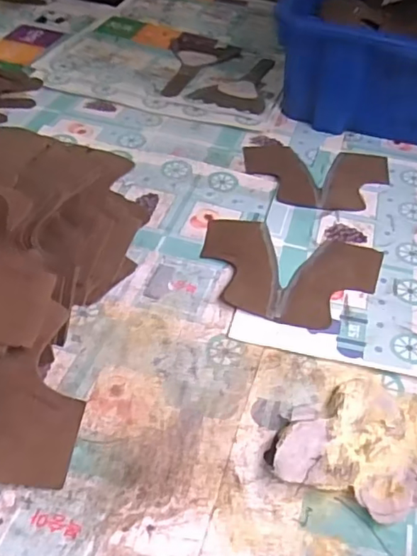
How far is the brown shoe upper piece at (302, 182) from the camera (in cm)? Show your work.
Endpoints: (243, 163), (389, 182)
Real size ≈ 20.1 cm
Apparent size = √((389 - 243)² + (182 - 163)²) = 147 px
Focal length ≈ 550 px
Depth = focal length × real size / apparent size = 550 × 20.1 / 147 = 75.2 cm
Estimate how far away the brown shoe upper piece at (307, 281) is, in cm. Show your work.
Endpoints: (201, 253), (373, 292)
Real size ≈ 19.7 cm
Apparent size = √((373 - 201)² + (292 - 253)²) = 176 px
Depth = focal length × real size / apparent size = 550 × 19.7 / 176 = 61.6 cm
